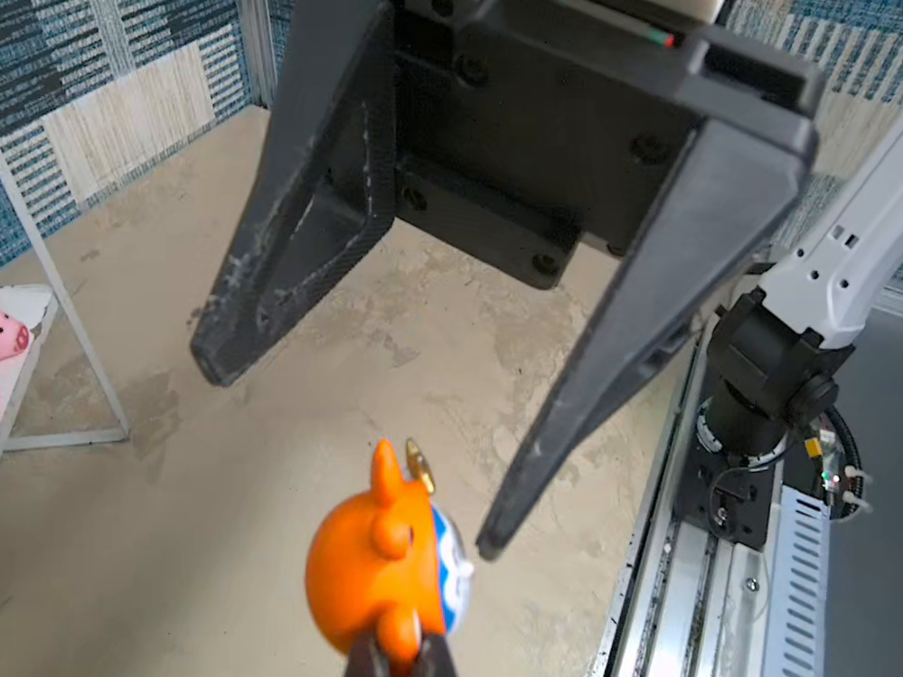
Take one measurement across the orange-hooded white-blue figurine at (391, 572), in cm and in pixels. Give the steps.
Actual span ≈ 2.7 cm
Edges: (317, 531), (463, 612)
Span in pixels = √((463 - 317)² + (612 - 531)²) = 167 px
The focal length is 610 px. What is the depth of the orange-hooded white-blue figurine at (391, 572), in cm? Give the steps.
Distance from the camera = focal length × actual span / span in pixels = 610 × 2.7 / 167 = 9.9 cm
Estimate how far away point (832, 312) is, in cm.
41.1
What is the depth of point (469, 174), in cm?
16.0
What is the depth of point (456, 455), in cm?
53.8
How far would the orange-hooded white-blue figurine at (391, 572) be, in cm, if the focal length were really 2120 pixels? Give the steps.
Distance from the camera = focal length × actual span / span in pixels = 2120 × 2.7 / 167 = 34.3 cm
